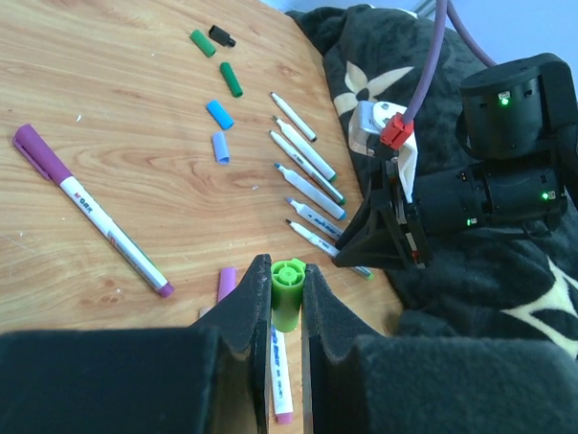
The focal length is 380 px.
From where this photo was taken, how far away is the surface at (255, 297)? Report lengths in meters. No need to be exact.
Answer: About 0.10 meters
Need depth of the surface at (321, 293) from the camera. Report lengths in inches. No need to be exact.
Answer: About 4 inches
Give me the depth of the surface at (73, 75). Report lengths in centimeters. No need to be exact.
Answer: About 29 centimeters
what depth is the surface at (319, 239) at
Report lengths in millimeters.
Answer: About 405 millimeters
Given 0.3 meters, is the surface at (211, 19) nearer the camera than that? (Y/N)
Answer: N
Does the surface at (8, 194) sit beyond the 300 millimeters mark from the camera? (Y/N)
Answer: N
